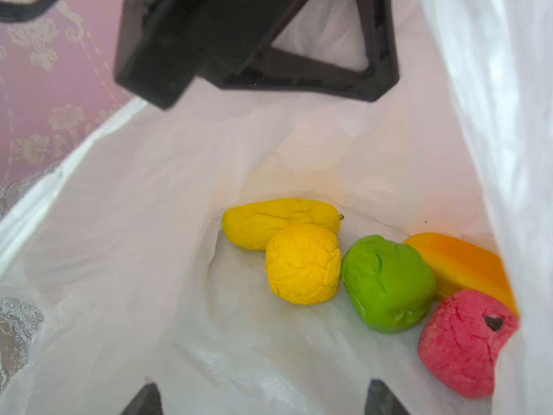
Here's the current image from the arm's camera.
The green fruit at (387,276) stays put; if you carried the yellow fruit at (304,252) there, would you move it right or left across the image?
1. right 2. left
1

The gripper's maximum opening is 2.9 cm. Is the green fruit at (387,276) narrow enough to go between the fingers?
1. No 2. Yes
1

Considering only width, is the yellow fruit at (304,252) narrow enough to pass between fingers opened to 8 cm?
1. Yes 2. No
1

